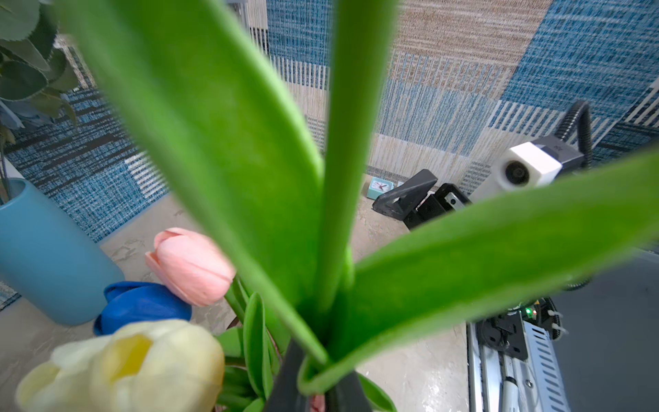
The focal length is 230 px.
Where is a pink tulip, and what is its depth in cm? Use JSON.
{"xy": [193, 268], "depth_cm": 11.6}
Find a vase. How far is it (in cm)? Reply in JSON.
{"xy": [56, 266], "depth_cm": 30.8}
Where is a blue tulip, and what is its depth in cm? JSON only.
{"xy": [138, 301], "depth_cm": 11.6}
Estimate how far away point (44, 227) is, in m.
0.289
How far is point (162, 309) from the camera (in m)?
0.120
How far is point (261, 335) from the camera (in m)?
0.143
